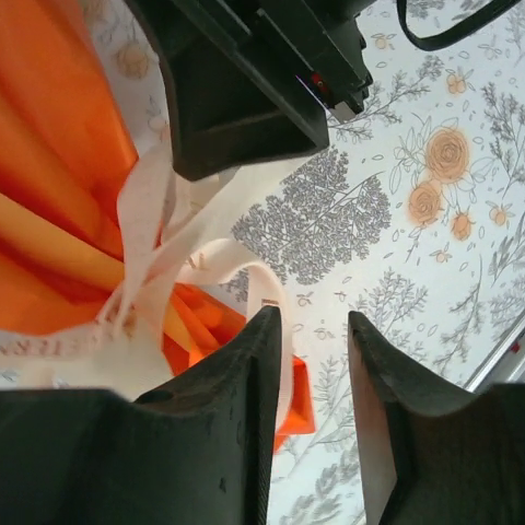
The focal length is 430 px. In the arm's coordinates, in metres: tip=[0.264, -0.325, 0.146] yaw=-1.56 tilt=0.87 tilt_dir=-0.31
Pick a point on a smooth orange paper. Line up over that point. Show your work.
Smooth orange paper: at (49, 155)
Going straight down, the gripper lands at: (242, 280)
Offset right in the image ≈ -0.092 m
Offset up in the image ≈ 0.061 m
Image right, in the arm's axes = (cos(yaw), sin(yaw)) = (cos(-1.56), sin(-1.56)) = (0.011, -1.000)
Image up, in the arm's axes = (-sin(yaw), cos(yaw)) = (1.000, 0.011)
Move = offset right × image right + offset up × image up = -0.092 × (0.011, -1.000) + 0.061 × (1.000, 0.011) = (0.060, 0.093) m
Target = tip + move = (0.264, -0.325) + (0.060, 0.093) = (0.324, -0.232) m
Length of the move = √(0.060² + 0.093²) = 0.111 m
Lined up before moving (within 0.02 m)? 0.111 ≥ 0.02, so no
